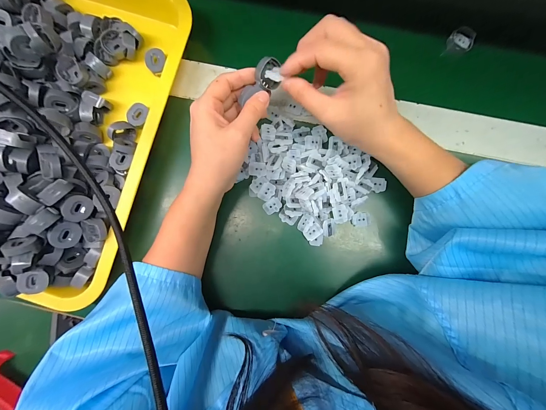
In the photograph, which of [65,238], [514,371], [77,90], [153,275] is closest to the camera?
[514,371]

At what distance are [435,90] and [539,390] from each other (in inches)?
21.85

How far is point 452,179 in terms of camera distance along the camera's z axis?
0.21 m

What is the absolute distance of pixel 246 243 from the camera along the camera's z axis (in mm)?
285

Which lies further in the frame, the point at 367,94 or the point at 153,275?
the point at 153,275

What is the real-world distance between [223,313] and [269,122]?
0.23m

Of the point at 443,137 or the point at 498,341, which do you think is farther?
the point at 443,137

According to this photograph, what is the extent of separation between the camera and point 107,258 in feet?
0.85

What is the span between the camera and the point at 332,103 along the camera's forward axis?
7.84 inches

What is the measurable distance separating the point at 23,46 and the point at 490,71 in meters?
0.67

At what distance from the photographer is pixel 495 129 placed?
0.916 feet

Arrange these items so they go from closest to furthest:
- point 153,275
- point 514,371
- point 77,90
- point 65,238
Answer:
1. point 514,371
2. point 153,275
3. point 65,238
4. point 77,90

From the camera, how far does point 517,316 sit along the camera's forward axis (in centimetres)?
16.7

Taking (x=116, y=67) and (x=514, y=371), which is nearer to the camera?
(x=514, y=371)

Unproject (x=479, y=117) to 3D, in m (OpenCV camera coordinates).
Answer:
(0.246, -0.104, 0.278)

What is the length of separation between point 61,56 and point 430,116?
431 mm

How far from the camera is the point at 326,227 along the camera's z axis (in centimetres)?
27.3

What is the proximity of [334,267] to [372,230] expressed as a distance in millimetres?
63

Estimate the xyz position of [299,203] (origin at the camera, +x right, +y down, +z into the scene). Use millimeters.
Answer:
(31, -2, 273)

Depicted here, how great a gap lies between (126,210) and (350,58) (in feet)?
0.86

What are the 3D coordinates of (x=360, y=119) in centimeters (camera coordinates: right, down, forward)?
(7.4, -7.2, 19.7)

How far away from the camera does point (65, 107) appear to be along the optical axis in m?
0.27

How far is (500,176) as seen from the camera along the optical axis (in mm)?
205
